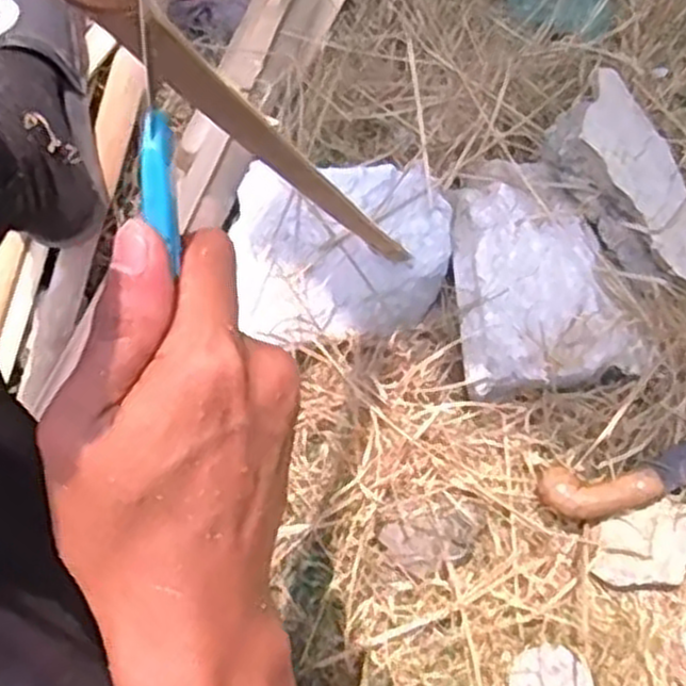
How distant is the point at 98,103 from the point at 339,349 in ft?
0.986

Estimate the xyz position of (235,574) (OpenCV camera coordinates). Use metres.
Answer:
(-0.031, 0.068, 0.251)

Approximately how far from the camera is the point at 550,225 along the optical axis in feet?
2.238

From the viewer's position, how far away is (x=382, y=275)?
2.239 ft

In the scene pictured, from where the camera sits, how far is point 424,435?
0.679 m

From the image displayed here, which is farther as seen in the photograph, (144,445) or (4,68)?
(4,68)

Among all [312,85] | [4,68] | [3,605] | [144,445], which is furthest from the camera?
[312,85]

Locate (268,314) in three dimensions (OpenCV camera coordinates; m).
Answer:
(-0.058, -0.022, 0.664)

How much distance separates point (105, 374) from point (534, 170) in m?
0.556

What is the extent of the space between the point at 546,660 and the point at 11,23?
663mm

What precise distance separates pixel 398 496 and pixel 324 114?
1.131ft

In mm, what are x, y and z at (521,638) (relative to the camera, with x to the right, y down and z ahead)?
(145, 241, 683)

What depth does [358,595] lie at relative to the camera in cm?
67.8

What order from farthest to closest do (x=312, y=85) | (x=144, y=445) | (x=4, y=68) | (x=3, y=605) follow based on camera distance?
(x=312, y=85) > (x=4, y=68) > (x=3, y=605) > (x=144, y=445)

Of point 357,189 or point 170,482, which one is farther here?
point 357,189

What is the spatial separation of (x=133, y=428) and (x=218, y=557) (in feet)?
0.154

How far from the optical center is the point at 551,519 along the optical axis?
2.295 ft

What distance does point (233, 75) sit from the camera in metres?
0.765

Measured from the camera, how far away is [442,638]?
66.1 centimetres

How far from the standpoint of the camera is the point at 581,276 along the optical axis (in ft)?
2.167

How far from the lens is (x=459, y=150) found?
733mm

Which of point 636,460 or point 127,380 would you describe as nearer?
point 127,380

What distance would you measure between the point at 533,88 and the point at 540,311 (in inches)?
8.84
